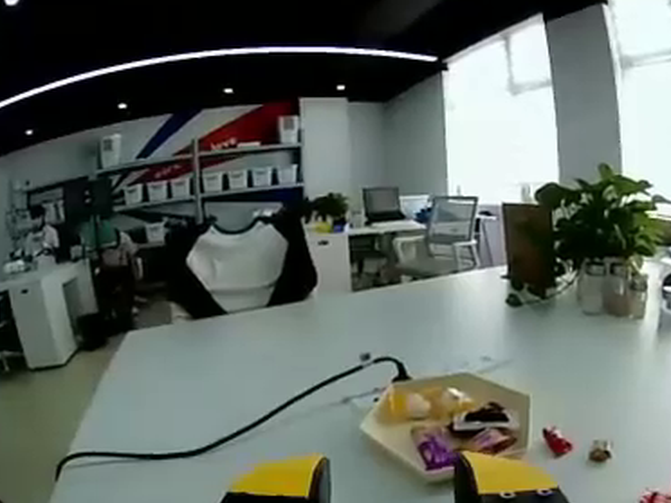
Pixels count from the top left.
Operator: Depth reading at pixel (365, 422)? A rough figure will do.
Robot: 42 centimeters
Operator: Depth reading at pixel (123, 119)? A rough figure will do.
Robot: 449 centimeters
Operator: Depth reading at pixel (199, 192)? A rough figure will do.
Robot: 462 centimeters
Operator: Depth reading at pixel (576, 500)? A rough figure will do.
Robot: 25 centimeters
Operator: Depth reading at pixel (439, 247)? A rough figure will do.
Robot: 282 centimeters
